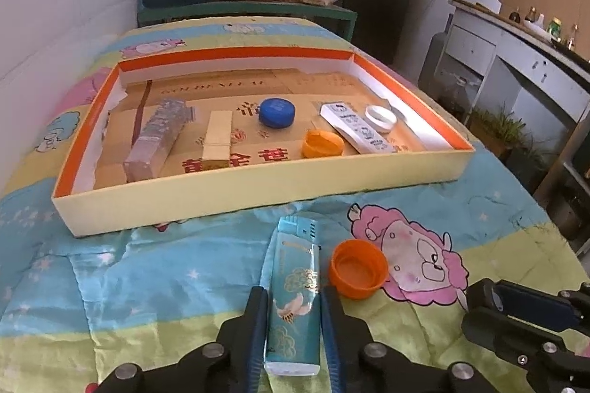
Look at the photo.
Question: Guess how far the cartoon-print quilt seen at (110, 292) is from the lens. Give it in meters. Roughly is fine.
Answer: 0.12 m

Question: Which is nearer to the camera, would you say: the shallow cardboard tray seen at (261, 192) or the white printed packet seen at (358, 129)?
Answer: The shallow cardboard tray

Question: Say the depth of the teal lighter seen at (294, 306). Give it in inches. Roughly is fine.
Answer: 4 in

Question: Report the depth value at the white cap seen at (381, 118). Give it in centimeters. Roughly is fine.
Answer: 25 cm

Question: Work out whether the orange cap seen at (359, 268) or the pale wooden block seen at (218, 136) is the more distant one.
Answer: The pale wooden block

